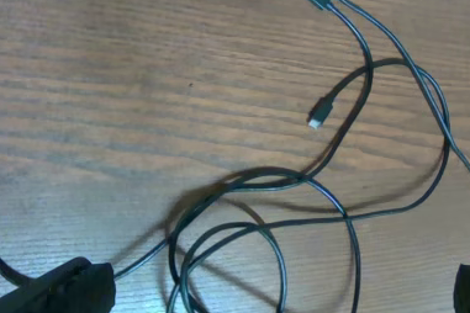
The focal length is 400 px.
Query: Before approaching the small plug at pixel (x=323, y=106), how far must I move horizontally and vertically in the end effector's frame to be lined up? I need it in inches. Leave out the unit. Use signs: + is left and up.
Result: -1.3, -2.2
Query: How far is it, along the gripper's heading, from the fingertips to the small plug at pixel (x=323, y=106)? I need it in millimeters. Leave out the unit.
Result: 261
